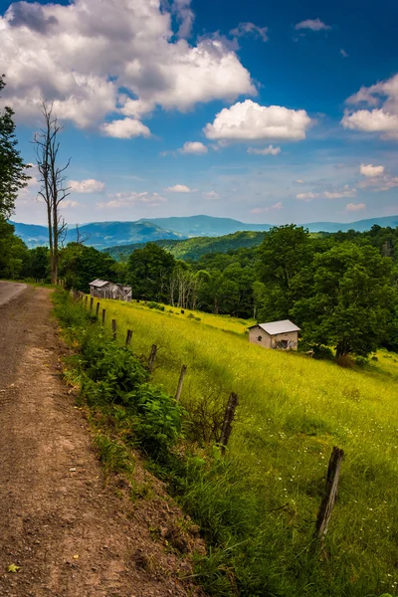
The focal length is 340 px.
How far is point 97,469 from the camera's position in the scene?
16.2 ft

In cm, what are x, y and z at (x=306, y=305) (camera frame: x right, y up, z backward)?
(1227, -85, -3844)

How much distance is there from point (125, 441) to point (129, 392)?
1.45m

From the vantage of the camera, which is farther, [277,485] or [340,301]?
[340,301]

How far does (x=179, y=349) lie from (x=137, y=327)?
13.3ft

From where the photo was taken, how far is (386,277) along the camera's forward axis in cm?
3581

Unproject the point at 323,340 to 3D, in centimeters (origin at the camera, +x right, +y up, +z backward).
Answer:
(1336, -452, -3619)

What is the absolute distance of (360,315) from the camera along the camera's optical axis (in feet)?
111

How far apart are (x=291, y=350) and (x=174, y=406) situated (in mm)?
34624

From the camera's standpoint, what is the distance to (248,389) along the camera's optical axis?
40.8 ft

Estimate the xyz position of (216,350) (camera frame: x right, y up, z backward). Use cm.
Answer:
(99, -297, -1923)

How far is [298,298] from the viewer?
4178 centimetres

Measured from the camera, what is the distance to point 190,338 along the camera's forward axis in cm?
2119

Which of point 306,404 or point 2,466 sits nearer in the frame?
point 2,466

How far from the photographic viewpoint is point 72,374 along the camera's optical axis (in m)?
8.32

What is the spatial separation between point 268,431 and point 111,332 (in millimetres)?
8622

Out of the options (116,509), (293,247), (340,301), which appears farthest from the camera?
(293,247)

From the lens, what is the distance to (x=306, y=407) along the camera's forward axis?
11.9m

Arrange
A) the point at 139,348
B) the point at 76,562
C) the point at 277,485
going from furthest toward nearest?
the point at 139,348
the point at 277,485
the point at 76,562

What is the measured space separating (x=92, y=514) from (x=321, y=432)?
26.6 feet

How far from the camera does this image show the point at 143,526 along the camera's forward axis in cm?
408

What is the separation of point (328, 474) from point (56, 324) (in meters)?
12.8

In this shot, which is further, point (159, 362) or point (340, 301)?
point (340, 301)
